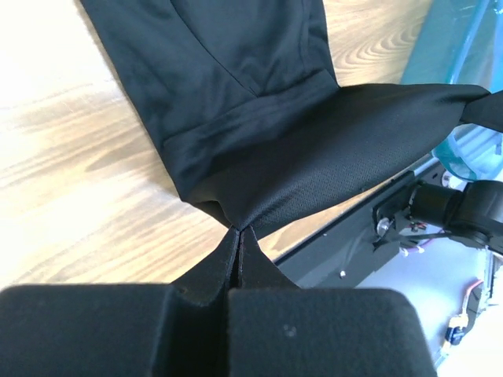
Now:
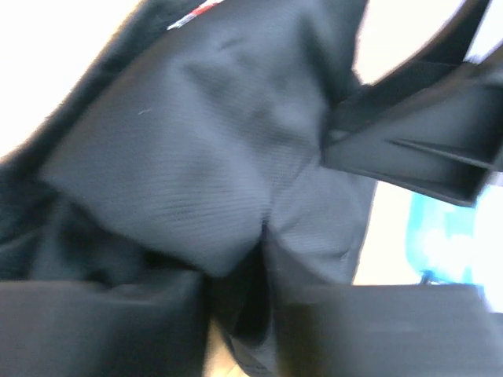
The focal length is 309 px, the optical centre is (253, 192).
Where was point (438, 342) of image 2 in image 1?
on the gripper
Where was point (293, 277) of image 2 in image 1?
on the gripper
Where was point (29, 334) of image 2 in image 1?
on the gripper
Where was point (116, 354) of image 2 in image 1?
on the gripper
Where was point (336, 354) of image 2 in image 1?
on the gripper
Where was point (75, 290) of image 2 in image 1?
on the gripper
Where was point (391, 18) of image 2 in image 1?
out of view
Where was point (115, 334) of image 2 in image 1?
on the gripper
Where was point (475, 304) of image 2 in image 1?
on the gripper
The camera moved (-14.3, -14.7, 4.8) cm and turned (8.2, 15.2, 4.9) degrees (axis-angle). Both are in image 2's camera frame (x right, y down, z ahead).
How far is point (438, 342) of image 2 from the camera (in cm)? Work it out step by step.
Match in image 1: it moves with the camera, so can't triangulate
Depth by eye ≈ 2.9 cm
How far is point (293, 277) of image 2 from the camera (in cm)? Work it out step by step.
Match in image 1: it moves with the camera, so can't triangulate
Depth by eye ≈ 8.3 cm
